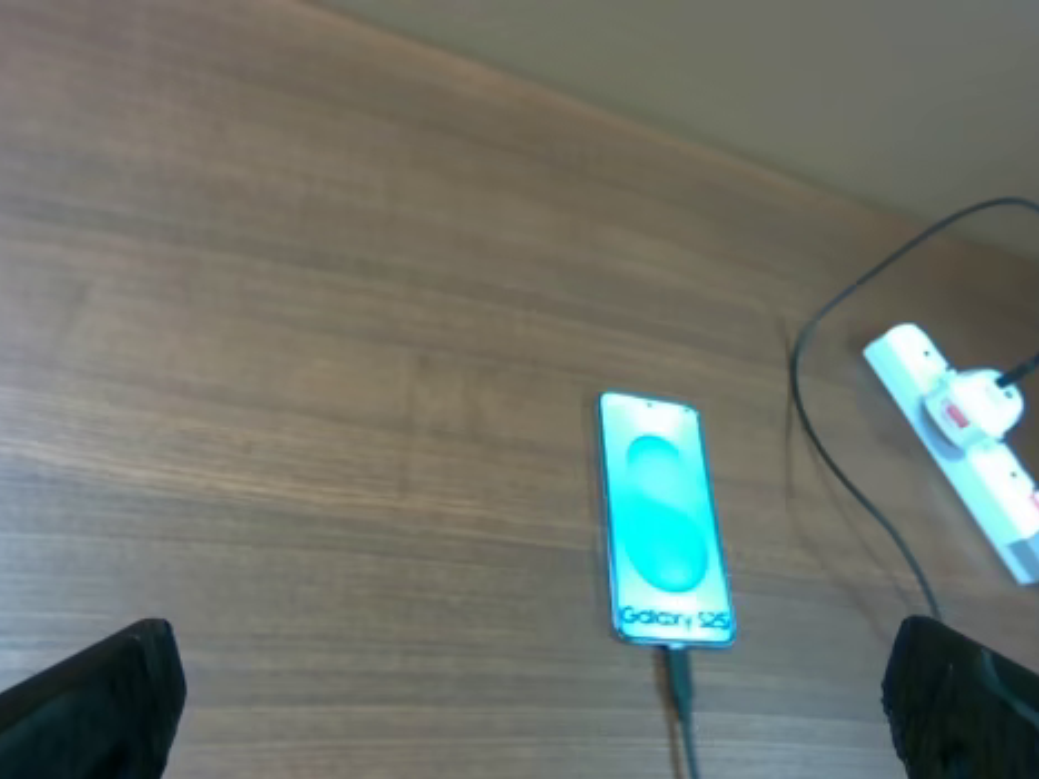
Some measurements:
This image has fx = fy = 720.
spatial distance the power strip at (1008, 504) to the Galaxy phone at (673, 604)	30 cm
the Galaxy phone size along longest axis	14 cm
